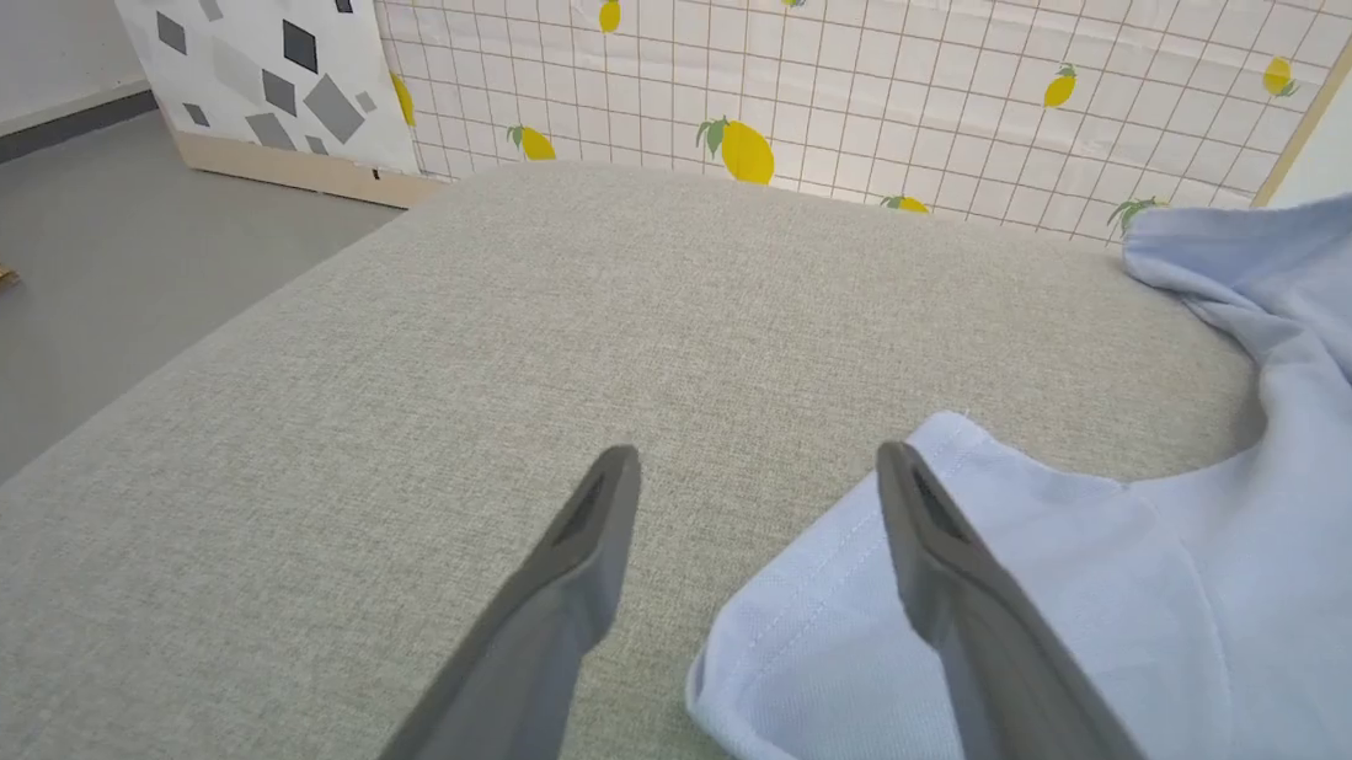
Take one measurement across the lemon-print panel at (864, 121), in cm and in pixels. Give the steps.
Actual span ≈ 123.1 cm
Edges: (416, 121), (1302, 121)
Span in the image = 1302 − 416 = 886 px
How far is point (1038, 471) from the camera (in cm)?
19.7
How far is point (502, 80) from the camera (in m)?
0.88
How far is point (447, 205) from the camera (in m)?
0.36
